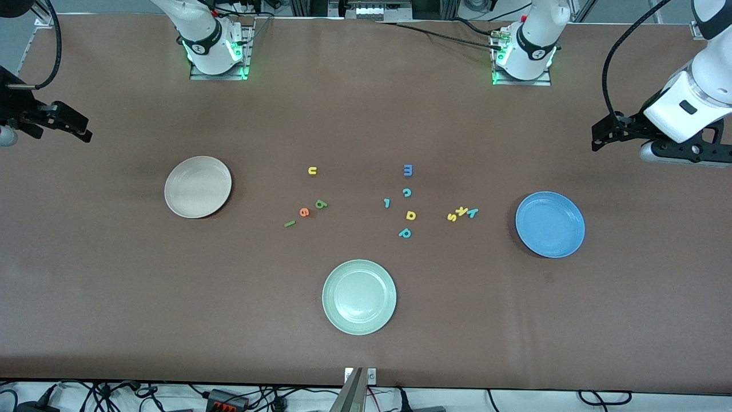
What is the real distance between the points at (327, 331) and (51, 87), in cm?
123.7
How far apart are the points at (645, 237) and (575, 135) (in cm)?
36.4
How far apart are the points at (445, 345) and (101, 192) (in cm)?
110.1
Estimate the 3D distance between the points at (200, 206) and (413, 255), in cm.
64.8
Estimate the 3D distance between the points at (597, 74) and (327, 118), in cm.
93.0
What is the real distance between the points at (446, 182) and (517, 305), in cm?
40.0
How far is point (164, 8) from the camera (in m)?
1.019
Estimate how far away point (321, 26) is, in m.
1.323
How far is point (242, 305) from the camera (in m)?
1.024
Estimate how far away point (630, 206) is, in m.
1.118
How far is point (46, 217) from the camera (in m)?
1.108
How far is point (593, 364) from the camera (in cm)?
97.6
